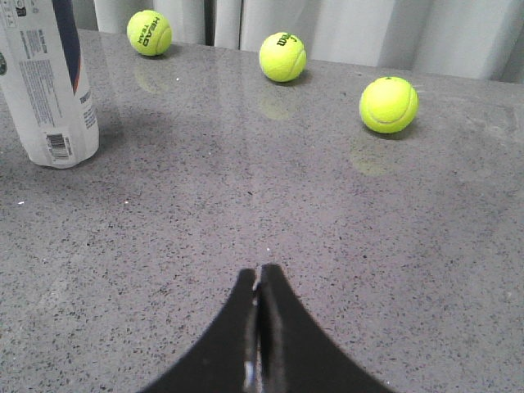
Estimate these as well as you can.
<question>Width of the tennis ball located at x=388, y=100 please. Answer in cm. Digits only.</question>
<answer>6.6</answer>
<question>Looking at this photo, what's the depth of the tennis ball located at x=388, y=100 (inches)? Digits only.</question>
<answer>18.4</answer>
